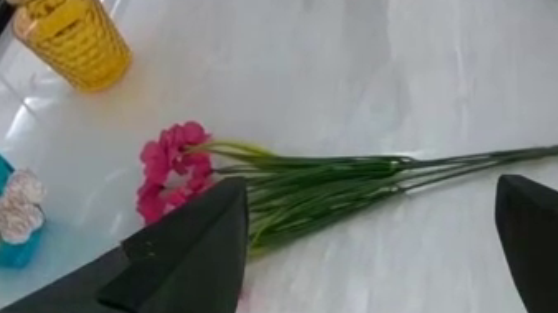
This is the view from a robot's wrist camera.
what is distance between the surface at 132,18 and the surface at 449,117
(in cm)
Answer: 34.3 centimetres or so.
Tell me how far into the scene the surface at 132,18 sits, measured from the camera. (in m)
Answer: I'd say 0.546 metres.
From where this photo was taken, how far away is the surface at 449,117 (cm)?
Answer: Around 36.0 centimetres.
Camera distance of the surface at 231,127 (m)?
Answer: That's 0.421 metres.
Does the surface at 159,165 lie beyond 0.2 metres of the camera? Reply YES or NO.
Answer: YES
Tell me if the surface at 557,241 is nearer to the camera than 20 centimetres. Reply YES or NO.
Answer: YES
